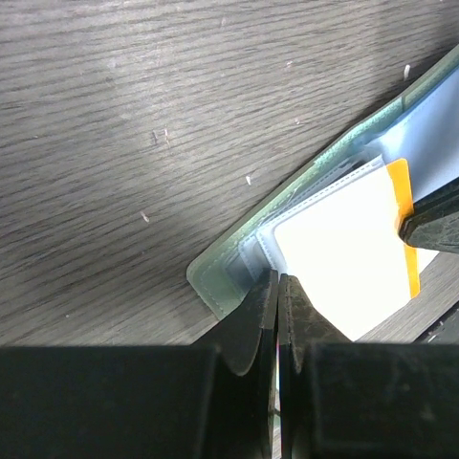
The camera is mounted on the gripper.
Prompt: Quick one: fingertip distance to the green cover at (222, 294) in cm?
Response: 1.9

